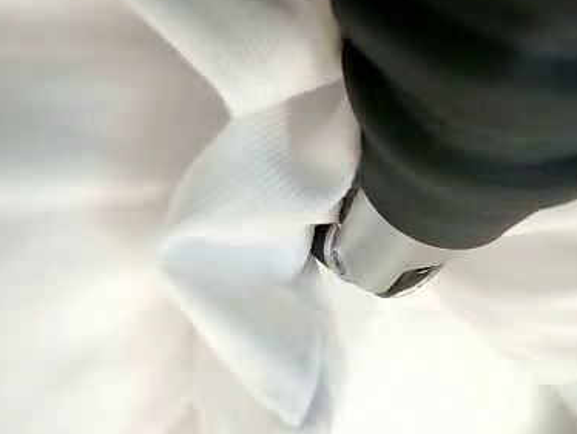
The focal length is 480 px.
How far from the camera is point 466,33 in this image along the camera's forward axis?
2.17 inches

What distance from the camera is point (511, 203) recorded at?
69 mm

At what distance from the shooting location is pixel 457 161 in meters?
0.066

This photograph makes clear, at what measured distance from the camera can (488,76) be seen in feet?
0.180

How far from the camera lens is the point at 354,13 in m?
0.062

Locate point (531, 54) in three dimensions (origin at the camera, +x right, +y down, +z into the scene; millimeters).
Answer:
(25, -17, 53)

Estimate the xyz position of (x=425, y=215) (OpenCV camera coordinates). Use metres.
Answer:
(0.019, 0.000, 0.070)

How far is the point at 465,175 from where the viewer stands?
6.7 cm

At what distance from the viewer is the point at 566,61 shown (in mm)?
53

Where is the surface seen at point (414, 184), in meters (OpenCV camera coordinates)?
(0.017, -0.004, 0.068)

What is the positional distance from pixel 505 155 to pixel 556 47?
0.017 meters

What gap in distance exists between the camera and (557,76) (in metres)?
0.054

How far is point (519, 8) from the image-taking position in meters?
0.050
